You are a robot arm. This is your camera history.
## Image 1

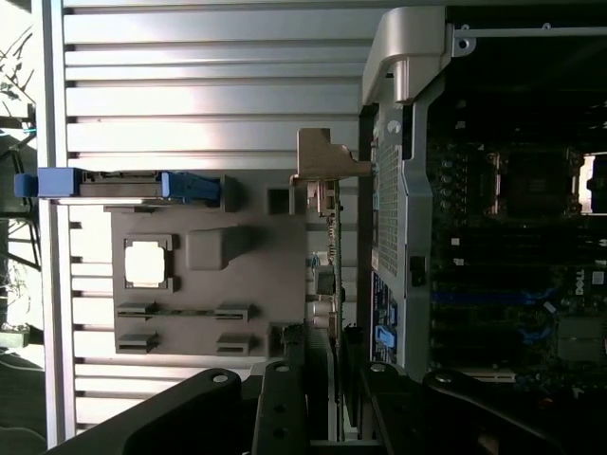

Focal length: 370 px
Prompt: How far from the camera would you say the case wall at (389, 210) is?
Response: 0.302m

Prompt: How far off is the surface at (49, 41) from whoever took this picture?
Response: 0.421m

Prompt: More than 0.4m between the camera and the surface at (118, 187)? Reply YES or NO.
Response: NO

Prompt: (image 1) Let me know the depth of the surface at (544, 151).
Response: 0.375m

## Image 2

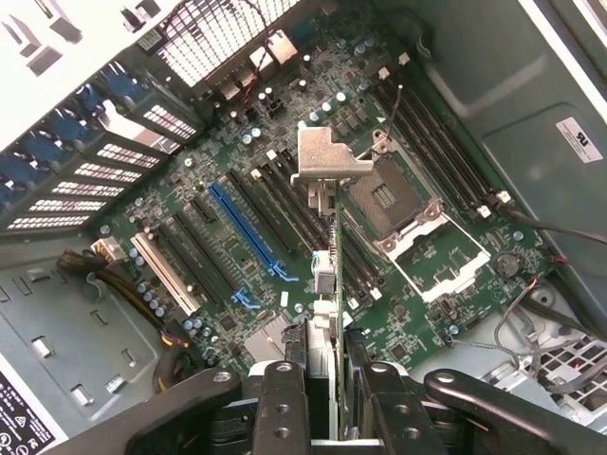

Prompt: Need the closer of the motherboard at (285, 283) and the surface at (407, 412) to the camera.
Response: the surface at (407, 412)

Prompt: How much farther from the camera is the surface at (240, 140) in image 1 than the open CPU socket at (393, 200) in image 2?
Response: 0.084m

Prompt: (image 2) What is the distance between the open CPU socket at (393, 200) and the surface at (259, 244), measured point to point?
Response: 0.124m

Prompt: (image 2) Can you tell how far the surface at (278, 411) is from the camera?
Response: 0.085m

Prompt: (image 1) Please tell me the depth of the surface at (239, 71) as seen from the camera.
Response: 0.408m

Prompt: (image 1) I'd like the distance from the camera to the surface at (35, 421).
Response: 1.342m

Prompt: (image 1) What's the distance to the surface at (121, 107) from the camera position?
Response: 0.420m

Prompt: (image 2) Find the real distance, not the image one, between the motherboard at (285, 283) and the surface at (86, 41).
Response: 0.229m

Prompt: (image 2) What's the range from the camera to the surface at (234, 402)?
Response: 0.100m

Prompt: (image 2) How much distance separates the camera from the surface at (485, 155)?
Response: 0.323m

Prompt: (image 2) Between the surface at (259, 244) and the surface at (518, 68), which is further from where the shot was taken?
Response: the surface at (259, 244)

